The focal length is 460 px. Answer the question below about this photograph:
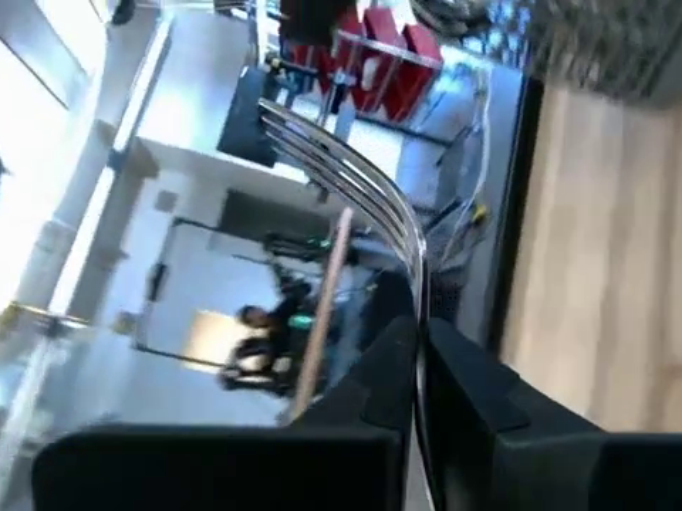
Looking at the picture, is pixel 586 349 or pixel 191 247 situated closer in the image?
pixel 586 349

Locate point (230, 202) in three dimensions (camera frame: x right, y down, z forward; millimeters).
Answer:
(-817, -399, 3529)

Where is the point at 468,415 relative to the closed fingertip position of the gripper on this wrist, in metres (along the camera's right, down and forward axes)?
(0.000, 0.003, -0.043)

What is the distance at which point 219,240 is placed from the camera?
3502 millimetres

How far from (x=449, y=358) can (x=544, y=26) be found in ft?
0.947

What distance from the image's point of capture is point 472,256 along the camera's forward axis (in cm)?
245.2

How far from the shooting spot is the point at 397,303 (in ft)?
8.188

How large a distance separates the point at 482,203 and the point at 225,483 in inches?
101.88

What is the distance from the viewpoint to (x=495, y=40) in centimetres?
31.1

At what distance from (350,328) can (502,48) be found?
250.1 cm

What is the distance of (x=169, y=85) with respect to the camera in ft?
12.051

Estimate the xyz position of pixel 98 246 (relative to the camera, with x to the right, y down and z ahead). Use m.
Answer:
(-1.710, -0.065, 3.391)

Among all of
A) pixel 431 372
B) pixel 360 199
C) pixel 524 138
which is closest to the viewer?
pixel 431 372

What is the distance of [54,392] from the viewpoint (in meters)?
3.161

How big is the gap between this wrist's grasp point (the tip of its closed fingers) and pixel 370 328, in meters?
2.410

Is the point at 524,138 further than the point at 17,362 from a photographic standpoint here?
No

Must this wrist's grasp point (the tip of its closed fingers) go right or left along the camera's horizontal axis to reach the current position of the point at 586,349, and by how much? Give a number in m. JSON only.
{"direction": "right", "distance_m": 0.167}

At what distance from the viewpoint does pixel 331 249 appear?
110.46 inches

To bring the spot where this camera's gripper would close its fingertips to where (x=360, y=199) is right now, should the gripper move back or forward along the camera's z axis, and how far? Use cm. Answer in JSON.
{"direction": "forward", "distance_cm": 4.1}

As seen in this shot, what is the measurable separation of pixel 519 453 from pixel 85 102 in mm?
3986

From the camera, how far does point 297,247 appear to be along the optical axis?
306.3 cm

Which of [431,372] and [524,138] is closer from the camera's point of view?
[431,372]

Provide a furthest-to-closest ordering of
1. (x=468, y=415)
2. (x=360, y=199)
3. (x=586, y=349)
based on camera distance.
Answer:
(x=586, y=349), (x=360, y=199), (x=468, y=415)

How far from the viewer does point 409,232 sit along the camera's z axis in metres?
0.132

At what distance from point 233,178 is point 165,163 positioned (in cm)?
51.5

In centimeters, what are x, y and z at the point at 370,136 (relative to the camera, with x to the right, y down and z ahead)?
(21.3, -84.5, 328.3)

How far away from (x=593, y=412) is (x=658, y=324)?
0.080m
